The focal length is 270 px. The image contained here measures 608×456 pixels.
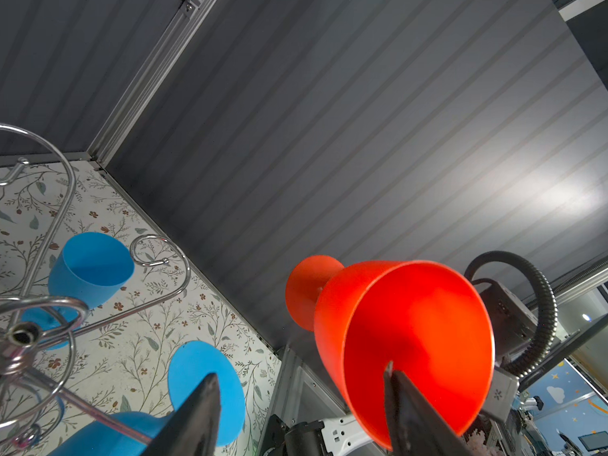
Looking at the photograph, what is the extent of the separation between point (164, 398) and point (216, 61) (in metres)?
0.664

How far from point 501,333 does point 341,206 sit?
0.453 meters

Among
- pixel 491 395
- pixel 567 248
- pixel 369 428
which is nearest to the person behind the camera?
pixel 369 428

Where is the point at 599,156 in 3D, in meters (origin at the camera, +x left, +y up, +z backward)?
(-0.619, 0.141, -0.567)

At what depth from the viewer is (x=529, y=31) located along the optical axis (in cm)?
52.8

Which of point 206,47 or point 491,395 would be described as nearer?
point 491,395

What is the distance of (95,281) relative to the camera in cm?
40.8

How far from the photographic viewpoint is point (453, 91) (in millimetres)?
575

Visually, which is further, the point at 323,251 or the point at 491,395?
the point at 323,251

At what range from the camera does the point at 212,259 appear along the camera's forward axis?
0.777m

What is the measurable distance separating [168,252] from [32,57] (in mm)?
412

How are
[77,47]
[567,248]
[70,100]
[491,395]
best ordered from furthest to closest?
[567,248] → [70,100] → [77,47] → [491,395]

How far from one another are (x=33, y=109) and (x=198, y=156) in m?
0.308

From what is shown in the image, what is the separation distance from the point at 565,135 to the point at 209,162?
80.1 cm

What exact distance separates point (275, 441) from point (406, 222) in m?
0.542

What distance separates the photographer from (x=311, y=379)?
2.654 ft

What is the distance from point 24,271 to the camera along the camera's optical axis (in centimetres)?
42.8

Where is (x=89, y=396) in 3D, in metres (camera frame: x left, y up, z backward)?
(0.318, -0.234, -0.394)

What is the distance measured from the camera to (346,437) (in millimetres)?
488

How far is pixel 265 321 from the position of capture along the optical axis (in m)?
0.807

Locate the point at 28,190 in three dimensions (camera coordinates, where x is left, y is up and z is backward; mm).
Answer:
(524, 66, -511)

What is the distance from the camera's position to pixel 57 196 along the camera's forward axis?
1.794 ft

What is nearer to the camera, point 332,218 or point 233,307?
point 332,218
